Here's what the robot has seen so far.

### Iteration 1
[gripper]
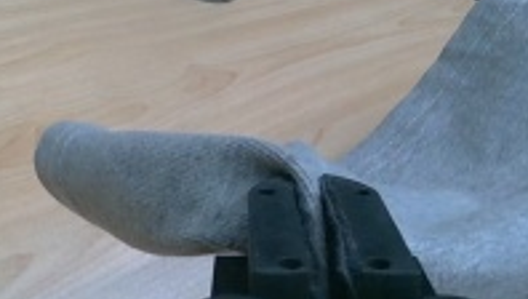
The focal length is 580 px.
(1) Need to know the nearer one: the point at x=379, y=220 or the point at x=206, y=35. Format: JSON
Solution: {"answer": "point at x=379, y=220"}
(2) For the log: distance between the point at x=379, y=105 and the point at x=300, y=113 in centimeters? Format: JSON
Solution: {"answer_cm": 6.3}

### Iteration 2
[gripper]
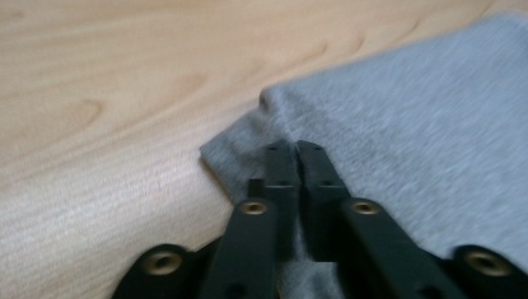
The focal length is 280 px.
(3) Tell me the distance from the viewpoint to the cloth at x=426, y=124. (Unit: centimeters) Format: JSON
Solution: {"answer_cm": 16.5}
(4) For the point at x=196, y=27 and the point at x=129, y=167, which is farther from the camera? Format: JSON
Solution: {"answer": "point at x=196, y=27"}
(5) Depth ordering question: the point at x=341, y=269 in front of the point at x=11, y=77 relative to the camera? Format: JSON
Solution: {"answer": true}
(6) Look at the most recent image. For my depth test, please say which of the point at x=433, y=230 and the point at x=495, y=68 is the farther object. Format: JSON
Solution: {"answer": "point at x=495, y=68"}
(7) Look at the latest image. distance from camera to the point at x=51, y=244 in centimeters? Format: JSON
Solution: {"answer_cm": 9.7}
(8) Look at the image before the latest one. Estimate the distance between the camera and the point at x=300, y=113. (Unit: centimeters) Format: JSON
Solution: {"answer_cm": 35.5}
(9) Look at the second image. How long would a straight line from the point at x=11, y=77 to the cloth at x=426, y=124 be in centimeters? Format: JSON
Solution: {"answer_cm": 21.4}
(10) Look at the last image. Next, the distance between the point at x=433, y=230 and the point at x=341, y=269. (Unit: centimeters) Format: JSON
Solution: {"answer_cm": 6.0}
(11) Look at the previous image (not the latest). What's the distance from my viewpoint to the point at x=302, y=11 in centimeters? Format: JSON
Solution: {"answer_cm": 43.8}
